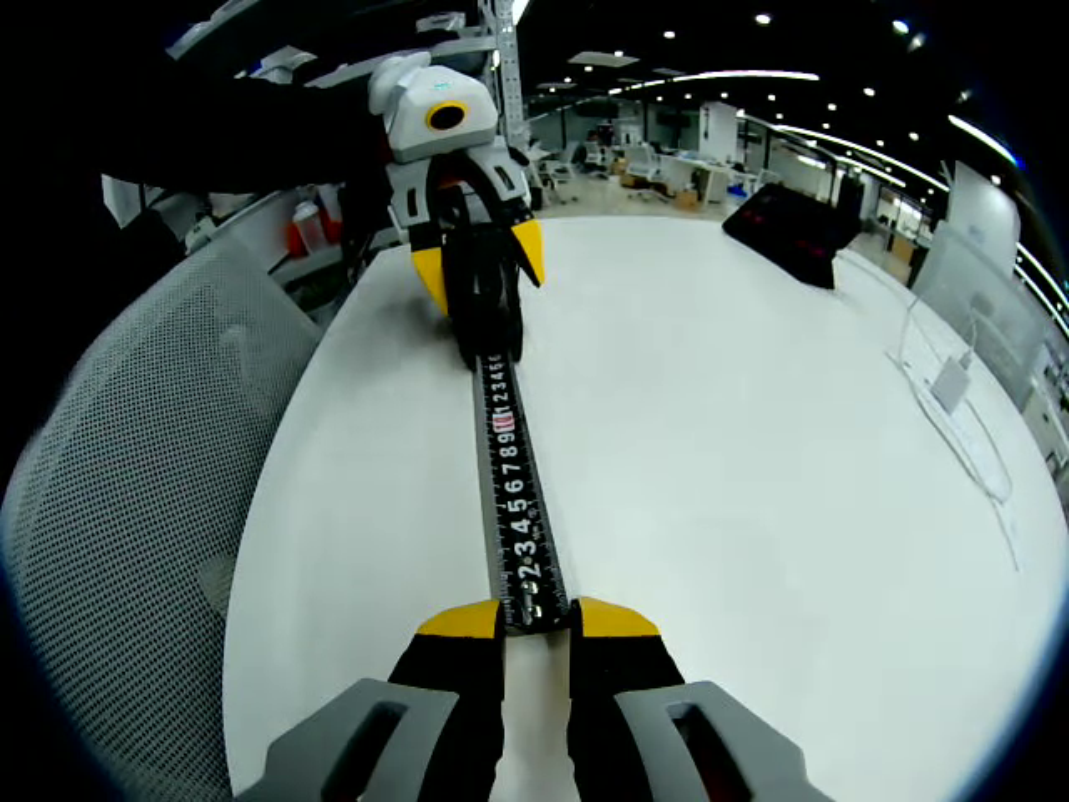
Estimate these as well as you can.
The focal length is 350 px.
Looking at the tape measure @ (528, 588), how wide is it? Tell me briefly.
The tape measure @ (528, 588) is approximately 2.5 centimeters in width.
